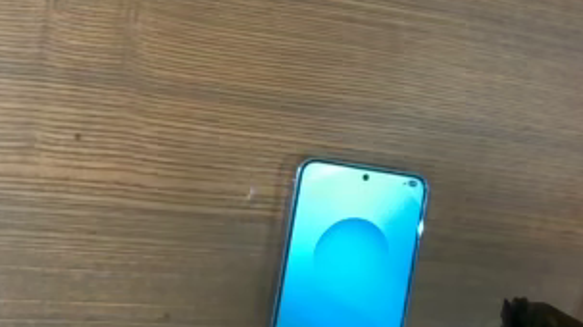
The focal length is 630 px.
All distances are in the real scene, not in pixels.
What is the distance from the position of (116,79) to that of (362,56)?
0.406ft

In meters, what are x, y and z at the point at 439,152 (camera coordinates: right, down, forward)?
(0.077, -0.006, 0.339)

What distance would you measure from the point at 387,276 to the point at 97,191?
0.490ft

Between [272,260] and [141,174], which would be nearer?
[141,174]

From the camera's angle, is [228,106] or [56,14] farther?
[228,106]

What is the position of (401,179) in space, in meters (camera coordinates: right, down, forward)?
(0.054, 0.008, 0.321)

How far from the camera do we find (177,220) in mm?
293

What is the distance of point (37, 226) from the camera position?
27.1 cm

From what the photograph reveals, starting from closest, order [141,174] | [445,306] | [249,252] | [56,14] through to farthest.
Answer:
1. [56,14]
2. [141,174]
3. [249,252]
4. [445,306]

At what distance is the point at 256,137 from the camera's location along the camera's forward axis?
303 mm

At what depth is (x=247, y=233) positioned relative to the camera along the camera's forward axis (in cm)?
30.6

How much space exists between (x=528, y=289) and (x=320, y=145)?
0.490 feet

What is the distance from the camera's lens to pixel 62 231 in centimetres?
27.5

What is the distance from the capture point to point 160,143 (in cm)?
28.7

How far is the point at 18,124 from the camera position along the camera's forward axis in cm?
26.3

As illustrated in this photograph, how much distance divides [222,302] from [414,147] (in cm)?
12.6

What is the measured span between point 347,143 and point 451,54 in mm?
75

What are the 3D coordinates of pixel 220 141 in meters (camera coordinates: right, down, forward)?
(-0.034, -0.011, 0.296)

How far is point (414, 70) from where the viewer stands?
1.081 feet

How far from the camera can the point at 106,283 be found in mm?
284

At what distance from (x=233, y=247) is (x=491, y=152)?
150mm

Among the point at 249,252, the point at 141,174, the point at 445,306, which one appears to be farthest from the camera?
the point at 445,306
